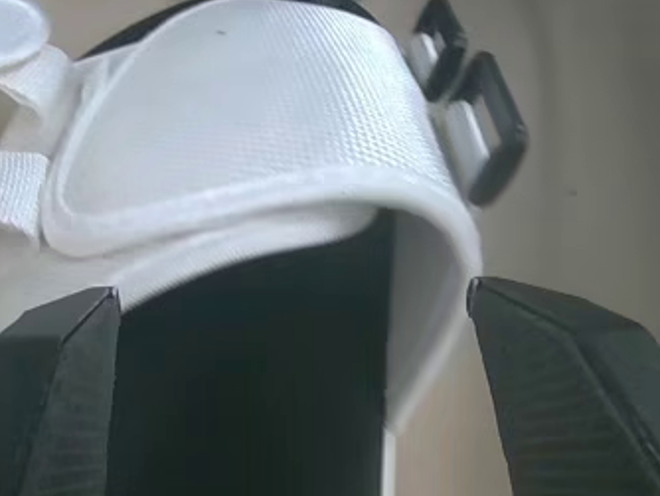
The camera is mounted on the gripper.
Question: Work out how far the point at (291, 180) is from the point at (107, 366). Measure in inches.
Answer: It comes to 1.7 inches.

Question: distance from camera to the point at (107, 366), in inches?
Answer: It's 3.5 inches away.

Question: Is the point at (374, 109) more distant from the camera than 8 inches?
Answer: no

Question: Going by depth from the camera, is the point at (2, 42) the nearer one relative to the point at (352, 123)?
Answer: no

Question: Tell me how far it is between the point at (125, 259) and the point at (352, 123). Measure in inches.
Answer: ~1.7 inches

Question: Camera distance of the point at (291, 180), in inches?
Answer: 4.6 inches.

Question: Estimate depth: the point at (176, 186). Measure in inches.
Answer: About 4.8 inches.

